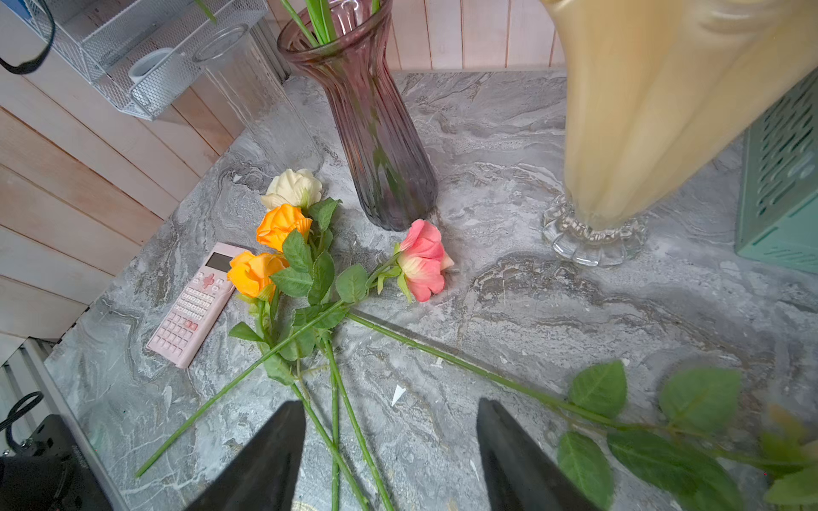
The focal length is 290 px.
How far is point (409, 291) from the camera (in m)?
0.307
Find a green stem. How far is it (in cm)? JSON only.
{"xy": [328, 346], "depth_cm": 30.9}
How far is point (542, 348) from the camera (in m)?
0.264
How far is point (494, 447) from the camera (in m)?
0.080
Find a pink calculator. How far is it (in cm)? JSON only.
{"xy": [177, 339], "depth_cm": 37.6}
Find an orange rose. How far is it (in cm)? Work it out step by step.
Location: (285, 219)
Opposite edges: (275, 249), (293, 207)
Size in pixels = sqrt((293 - 275)**2 + (249 - 207)**2) = 46 px
Physical size ~ 5.6 cm
Distance = focal length * physical size / size in pixels = 290 * 5.6 / 46 = 35.3 cm
